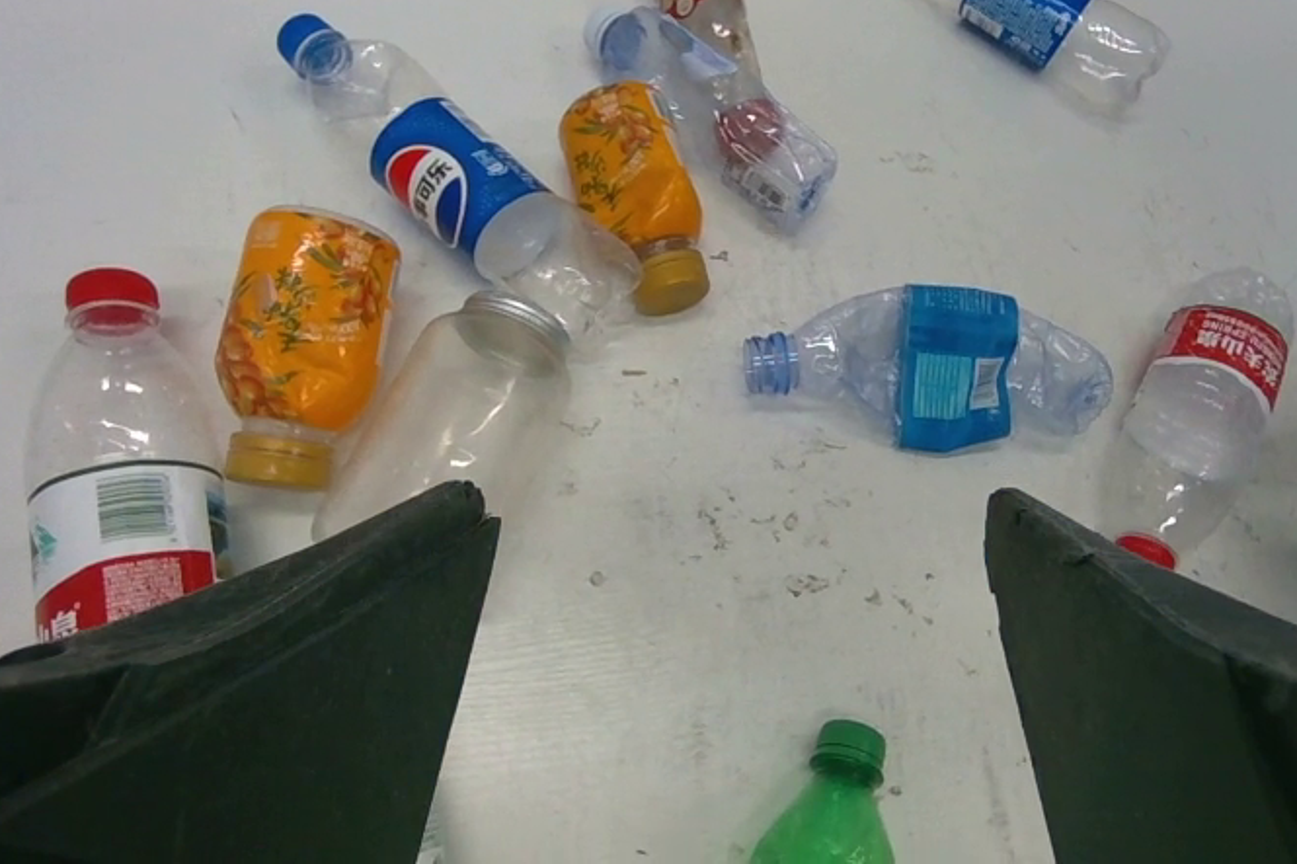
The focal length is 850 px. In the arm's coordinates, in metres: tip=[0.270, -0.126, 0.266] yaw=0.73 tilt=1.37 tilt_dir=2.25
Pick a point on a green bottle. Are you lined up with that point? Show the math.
Green bottle: at (820, 825)
Spot straight below the gripper: (611, 706)
Offset right in the image ~ 0.081 m
Offset up in the image ~ -0.047 m
Image right, in the arm's axes = (cos(yaw), sin(yaw)) = (cos(0.73), sin(0.73)) = (0.745, 0.667)
Image up, in the arm's axes = (-sin(yaw), cos(yaw)) = (-0.667, 0.745)
Move = offset right * image right + offset up * image up = 0.081 * (0.745, 0.667) + (-0.047) * (-0.667, 0.745) = (0.092, 0.019) m
Goal = tip + move = (0.270, -0.126) + (0.092, 0.019) = (0.362, -0.107) m
Distance to move = sqrt(0.092**2 + 0.019**2) = 0.094 m
Lined up (within 0.02 m)? 0.094 >= 0.02, so no
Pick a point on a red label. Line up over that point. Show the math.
Red label: at (1218, 336)
Spot straight below the gripper: (611, 706)
Offset right in the image ~ 0.319 m
Offset up in the image ~ 0.204 m
Image right, in the arm's axes = (cos(yaw), sin(yaw)) = (cos(0.73), sin(0.73)) = (0.745, 0.667)
Image up, in the arm's axes = (-sin(yaw), cos(yaw)) = (-0.667, 0.745)
Move = offset right * image right + offset up * image up = 0.319 * (0.745, 0.667) + 0.204 * (-0.667, 0.745) = (0.102, 0.365) m
Goal = tip + move = (0.270, -0.126) + (0.102, 0.365) = (0.372, 0.239) m
Distance to move = sqrt(0.102**2 + 0.365**2) = 0.379 m
Already lined up (within 0.02 m)? 0.379 >= 0.02, so no
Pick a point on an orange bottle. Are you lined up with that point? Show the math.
Orange bottle: at (630, 180)
Spot straight below the gripper: (611, 706)
Offset right in the image ~ -0.017 m (measured parallel to the ground, though from here the point appears right of the landing spot)
Offset up in the image ~ 0.250 m
Image right, in the arm's axes = (cos(yaw), sin(yaw)) = (cos(0.73), sin(0.73)) = (0.745, 0.667)
Image up, in the arm's axes = (-sin(yaw), cos(yaw)) = (-0.667, 0.745)
Move = offset right * image right + offset up * image up = -0.017 * (0.745, 0.667) + 0.250 * (-0.667, 0.745) = (-0.179, 0.175) m
Goal = tip + move = (0.270, -0.126) + (-0.179, 0.175) = (0.091, 0.049) m
Distance to move = sqrt((-0.179)**2 + 0.175**2) = 0.250 m
Lined up (within 0.02 m)? 0.250 >= 0.02, so no
